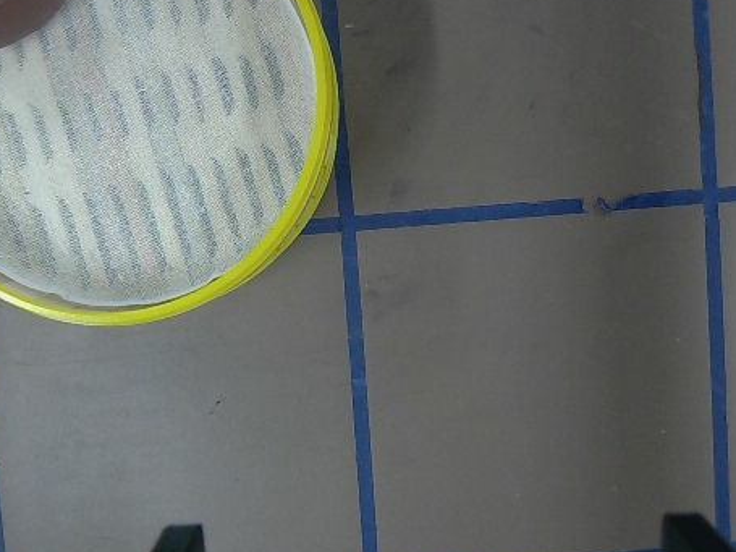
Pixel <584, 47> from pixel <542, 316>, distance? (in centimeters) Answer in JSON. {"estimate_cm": 17.5}
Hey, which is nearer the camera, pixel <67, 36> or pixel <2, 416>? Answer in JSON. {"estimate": "pixel <67, 36>"}
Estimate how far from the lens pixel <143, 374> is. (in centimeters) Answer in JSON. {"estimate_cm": 48.8}
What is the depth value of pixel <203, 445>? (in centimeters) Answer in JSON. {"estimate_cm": 49.3}
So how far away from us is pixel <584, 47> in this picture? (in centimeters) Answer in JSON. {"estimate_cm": 47.2}
